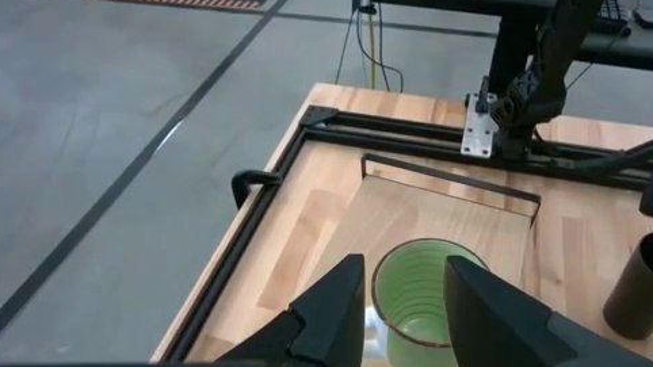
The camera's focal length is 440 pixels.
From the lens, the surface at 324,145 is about 81.2 cm away.
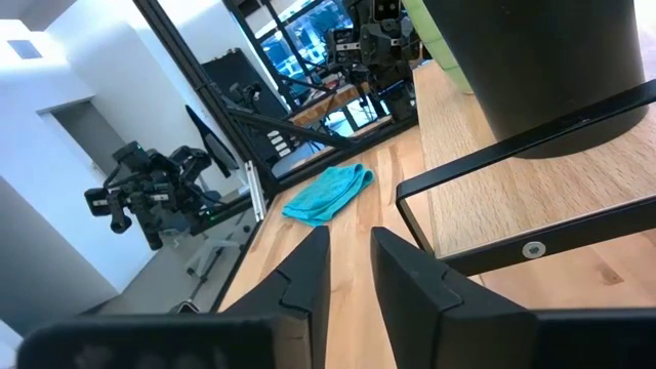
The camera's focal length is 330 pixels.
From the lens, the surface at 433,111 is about 27.9 cm away.
